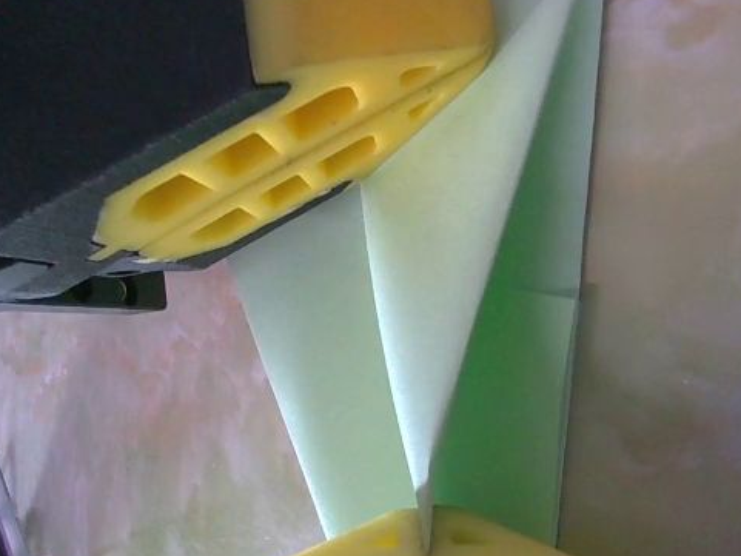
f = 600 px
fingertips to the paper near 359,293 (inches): 2
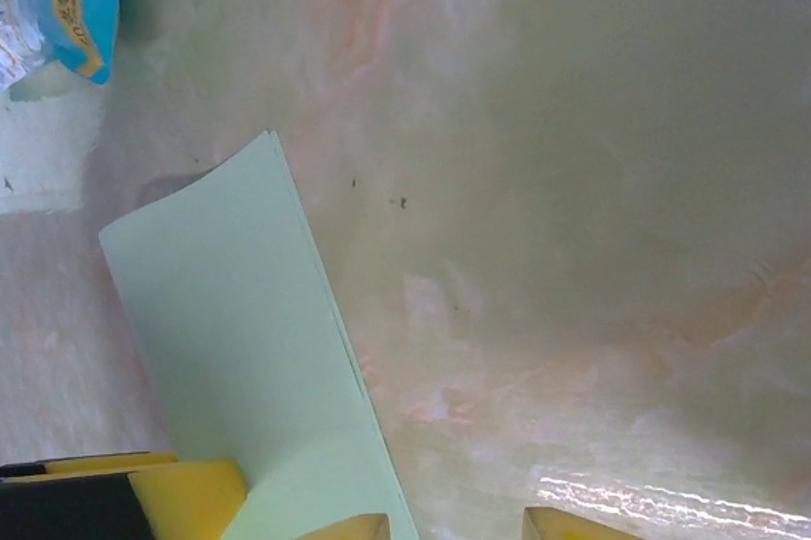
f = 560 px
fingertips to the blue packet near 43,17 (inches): 8
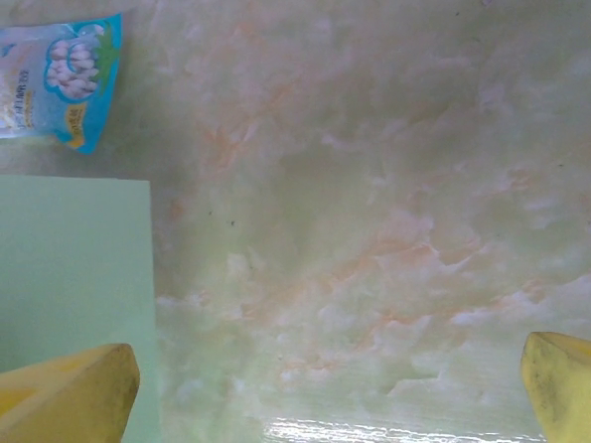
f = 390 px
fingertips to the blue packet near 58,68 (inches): 11
